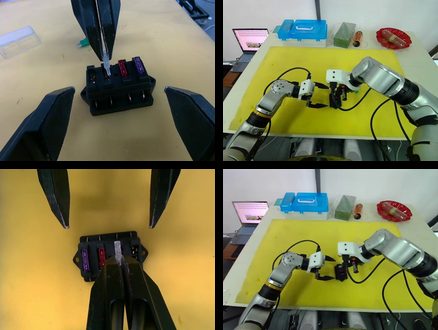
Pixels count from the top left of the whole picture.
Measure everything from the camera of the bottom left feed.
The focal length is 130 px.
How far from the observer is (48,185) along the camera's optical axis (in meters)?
0.092

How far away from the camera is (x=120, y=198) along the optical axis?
6.24 inches

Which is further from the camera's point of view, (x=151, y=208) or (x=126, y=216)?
(x=126, y=216)

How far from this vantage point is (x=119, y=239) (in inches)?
5.52

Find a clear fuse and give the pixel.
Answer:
(117, 250)

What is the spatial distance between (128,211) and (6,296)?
17.5 centimetres

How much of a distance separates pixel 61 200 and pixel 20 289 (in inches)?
4.69

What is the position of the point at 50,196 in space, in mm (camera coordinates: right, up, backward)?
(-42, 37, -95)

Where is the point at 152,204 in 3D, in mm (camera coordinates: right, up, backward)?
(34, 34, -102)

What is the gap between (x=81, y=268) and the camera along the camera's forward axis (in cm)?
13.9

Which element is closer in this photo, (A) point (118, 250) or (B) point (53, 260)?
(A) point (118, 250)

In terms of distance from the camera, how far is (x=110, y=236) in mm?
146

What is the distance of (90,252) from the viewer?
0.139 meters

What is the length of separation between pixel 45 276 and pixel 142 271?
0.404ft

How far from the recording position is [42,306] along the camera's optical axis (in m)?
0.150

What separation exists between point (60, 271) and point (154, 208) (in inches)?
4.71

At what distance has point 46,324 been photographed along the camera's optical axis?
0.149 metres

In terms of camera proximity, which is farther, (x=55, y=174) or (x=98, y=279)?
(x=55, y=174)
